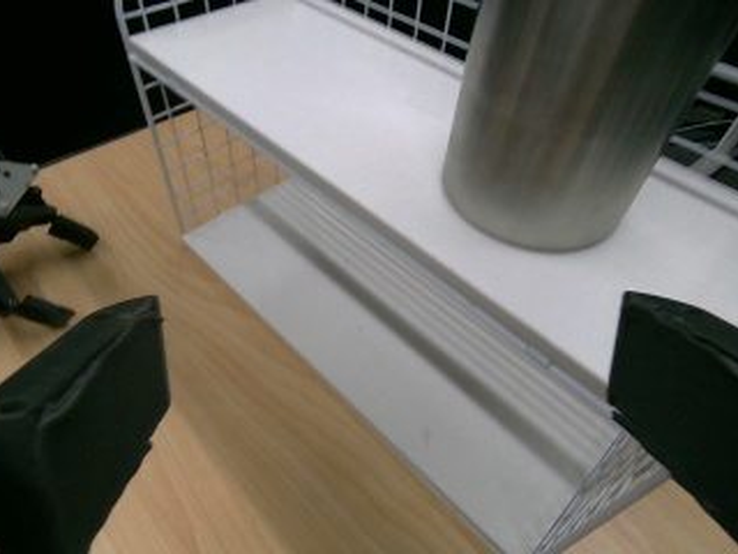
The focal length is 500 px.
Q: Compare the depth of the point at (545, 421) and the tumbler at (584, 114); which is closer to the camera?
A: The tumbler at (584, 114).
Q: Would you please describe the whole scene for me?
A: A white two-tier rack with wire mesh sides stands on a light wood-grain surface, with a brushed metal cylinder on its upper level. The lower level is empty. Dark gripper fingers show at the left and right edges, and another dark device is partly visible at the far left.
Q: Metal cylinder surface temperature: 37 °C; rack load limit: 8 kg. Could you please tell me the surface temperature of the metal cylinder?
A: The metal cylinder's surface temperature is 37 °C.
Q: What's the distance from my viewpoint to the point at (538, 155) (cm)? A rough figure will do. Don't use digits.
A: Twenty centimetres.
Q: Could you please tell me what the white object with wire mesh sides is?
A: A two-tier shelf rack.
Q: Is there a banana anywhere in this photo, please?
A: No, there isn't.
